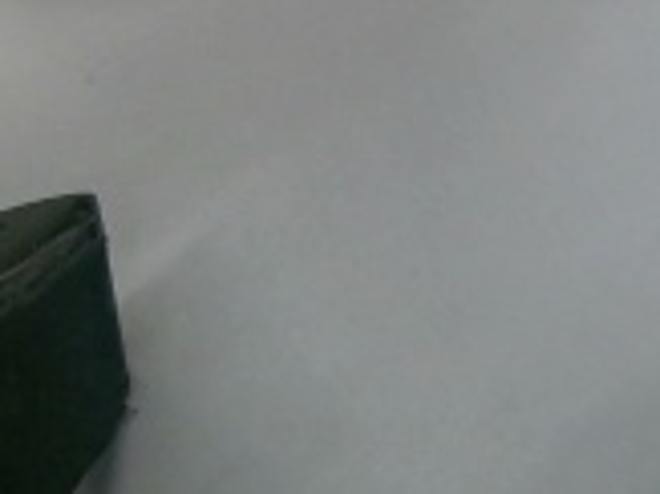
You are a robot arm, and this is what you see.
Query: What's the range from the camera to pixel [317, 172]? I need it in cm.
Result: roughly 10.8cm
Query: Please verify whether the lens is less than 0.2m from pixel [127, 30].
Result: yes
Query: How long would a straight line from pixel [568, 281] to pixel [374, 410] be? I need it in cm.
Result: roughly 2.6cm
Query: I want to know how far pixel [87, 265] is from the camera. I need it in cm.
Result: roughly 8.3cm
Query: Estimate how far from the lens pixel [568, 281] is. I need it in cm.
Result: roughly 9.8cm
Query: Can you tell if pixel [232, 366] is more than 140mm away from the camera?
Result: no
